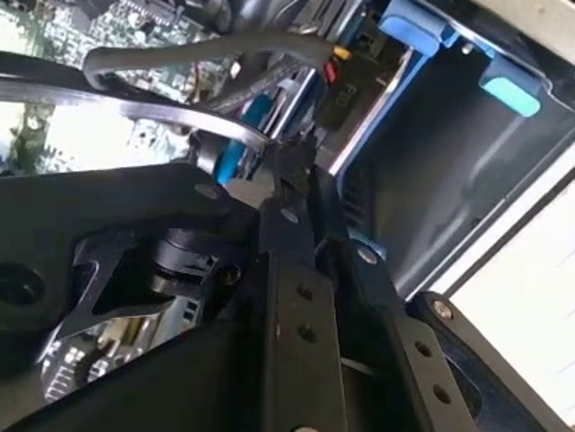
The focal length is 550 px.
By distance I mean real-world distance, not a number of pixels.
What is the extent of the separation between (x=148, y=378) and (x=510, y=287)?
0.364 metres

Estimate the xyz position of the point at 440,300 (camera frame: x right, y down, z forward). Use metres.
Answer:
(0.032, 0.018, 0.116)

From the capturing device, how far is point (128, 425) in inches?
2.52

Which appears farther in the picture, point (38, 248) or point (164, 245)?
point (164, 245)

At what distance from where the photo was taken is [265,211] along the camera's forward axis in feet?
0.383

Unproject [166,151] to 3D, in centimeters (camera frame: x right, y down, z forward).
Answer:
(-7.4, -4.0, 33.4)

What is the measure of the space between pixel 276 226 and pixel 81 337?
0.368 metres

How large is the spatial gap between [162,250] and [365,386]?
0.146ft

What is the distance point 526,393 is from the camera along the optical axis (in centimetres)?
9.9

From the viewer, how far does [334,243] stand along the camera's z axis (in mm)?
124

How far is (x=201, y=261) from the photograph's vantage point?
108 millimetres

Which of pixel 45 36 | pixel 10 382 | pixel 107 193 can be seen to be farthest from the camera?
pixel 45 36

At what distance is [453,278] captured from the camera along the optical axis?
176 millimetres

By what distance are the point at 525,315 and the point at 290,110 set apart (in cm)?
30.4

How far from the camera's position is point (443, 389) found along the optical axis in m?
0.083

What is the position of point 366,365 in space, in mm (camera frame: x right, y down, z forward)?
(14, 26, 95)

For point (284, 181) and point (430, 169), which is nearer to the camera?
point (284, 181)

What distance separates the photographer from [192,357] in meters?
0.078

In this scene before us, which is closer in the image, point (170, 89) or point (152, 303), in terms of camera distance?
point (152, 303)

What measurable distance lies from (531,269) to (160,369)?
0.355m

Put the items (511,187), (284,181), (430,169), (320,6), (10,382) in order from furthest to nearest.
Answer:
(430,169), (320,6), (511,187), (284,181), (10,382)

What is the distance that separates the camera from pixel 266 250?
103 mm
